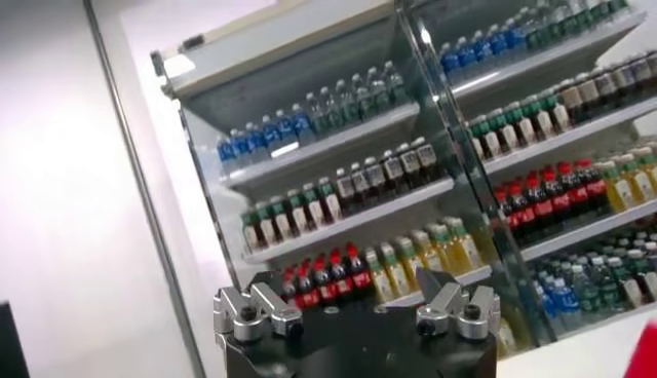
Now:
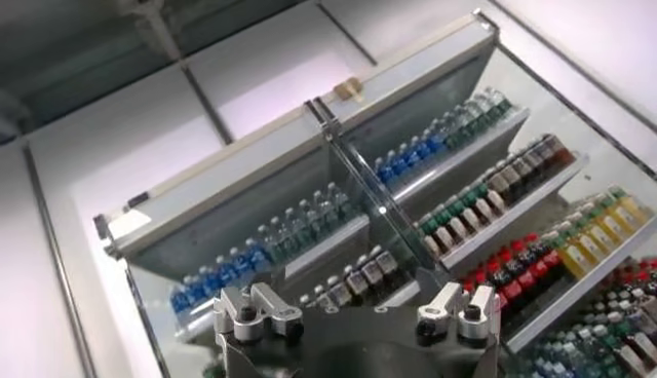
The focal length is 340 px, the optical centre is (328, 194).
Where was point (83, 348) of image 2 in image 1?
[137, 175]
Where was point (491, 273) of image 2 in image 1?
[527, 188]
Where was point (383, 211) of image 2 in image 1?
[437, 102]
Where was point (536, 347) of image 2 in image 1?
[543, 262]
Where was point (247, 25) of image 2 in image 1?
out of view
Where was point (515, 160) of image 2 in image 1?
[601, 76]
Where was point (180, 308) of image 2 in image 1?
[225, 157]
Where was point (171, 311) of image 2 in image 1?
[218, 158]
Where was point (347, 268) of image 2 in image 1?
[387, 152]
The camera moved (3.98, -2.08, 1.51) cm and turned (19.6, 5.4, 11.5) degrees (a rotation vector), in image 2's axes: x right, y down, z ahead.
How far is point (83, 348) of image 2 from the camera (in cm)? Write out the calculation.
Match in image 1: (137, 175)
Lens distortion: small
With the camera's turn undone = (137, 175) rotated by (-19.6, -5.4, -11.5) degrees = (91, 344)
Disparity in x = 91 - 83 = 8 px, too small to triangulate
Depth ≈ 179.8 cm
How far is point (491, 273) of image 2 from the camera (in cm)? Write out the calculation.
Match in image 1: (527, 188)
Lens distortion: small
With the camera's turn undone = (527, 188) rotated by (-19.6, -5.4, -11.5) degrees = (498, 268)
Disparity in x = 498 - 491 = 7 px, too small to triangulate
Depth ≈ 132.4 cm
